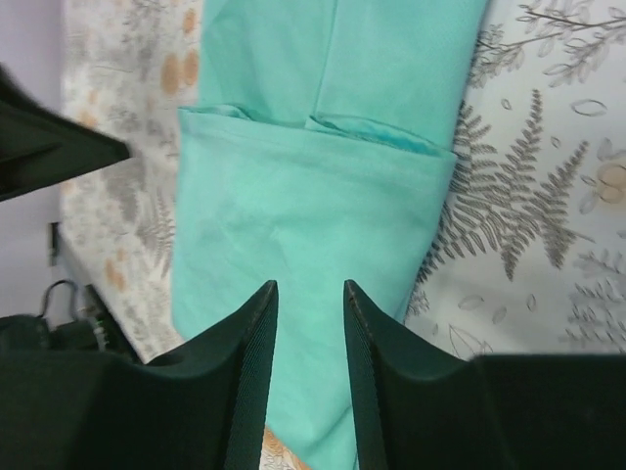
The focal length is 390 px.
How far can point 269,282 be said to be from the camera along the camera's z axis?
5.69 inches

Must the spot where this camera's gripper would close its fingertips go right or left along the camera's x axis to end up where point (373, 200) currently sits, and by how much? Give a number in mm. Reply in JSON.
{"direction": "right", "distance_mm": 31}

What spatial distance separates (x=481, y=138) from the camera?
169 millimetres

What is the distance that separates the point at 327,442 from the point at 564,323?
154mm

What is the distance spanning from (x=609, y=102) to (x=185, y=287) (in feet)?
1.042

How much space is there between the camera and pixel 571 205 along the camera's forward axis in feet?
0.483

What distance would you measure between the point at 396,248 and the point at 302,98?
103 millimetres

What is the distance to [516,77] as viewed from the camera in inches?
6.16

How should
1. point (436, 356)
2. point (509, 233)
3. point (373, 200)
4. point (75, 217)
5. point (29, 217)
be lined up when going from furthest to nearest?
point (29, 217) → point (75, 217) → point (373, 200) → point (509, 233) → point (436, 356)

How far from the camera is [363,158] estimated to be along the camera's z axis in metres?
0.189

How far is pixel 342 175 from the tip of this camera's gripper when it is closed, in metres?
0.075

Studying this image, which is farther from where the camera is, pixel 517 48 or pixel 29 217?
pixel 29 217

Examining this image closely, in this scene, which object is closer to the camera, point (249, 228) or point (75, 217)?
point (249, 228)

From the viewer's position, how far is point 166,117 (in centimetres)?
37.3

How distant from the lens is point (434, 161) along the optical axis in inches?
6.49

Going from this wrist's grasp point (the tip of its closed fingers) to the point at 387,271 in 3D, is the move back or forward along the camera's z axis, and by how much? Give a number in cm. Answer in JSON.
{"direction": "forward", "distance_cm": 3.9}

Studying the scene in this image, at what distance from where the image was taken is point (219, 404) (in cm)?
6.4

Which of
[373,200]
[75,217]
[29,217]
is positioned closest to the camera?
[373,200]

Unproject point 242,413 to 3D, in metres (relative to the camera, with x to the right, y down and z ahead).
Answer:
(-0.015, 0.038, 0.083)

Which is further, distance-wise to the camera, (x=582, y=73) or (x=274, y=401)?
(x=274, y=401)

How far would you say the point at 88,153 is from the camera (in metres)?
0.272

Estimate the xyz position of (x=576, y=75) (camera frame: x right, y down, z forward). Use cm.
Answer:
(9.9, -6.1, 14.2)

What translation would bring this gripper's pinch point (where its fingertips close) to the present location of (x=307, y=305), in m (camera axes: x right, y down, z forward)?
(-0.002, 0.019, 0.077)

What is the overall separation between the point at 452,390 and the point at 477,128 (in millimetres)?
153

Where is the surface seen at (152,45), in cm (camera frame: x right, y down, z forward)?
(-16.2, -19.4, 38.2)

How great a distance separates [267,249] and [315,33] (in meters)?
0.129

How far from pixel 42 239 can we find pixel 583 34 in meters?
0.865
